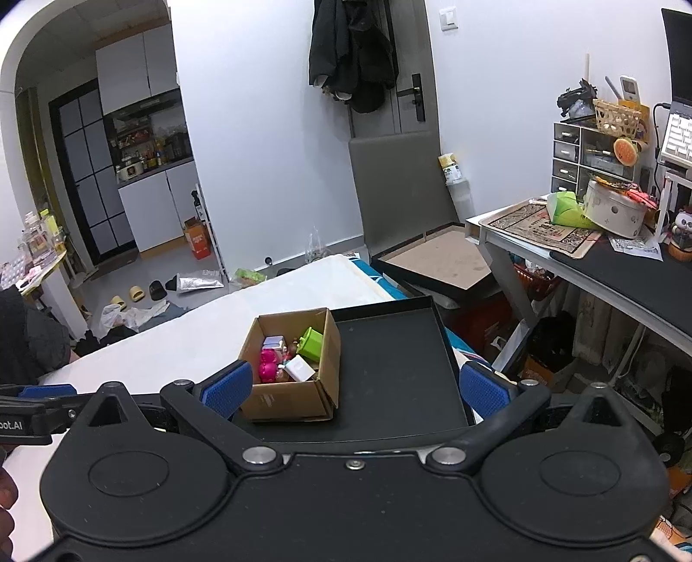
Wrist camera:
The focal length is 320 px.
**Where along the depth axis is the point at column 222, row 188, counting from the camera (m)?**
1.659

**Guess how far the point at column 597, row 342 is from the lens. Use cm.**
64.0

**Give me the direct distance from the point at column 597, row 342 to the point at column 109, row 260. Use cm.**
407.9

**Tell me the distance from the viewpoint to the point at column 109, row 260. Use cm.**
286.0

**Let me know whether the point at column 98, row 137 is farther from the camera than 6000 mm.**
Nope.

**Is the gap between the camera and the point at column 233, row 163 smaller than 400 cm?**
Yep.

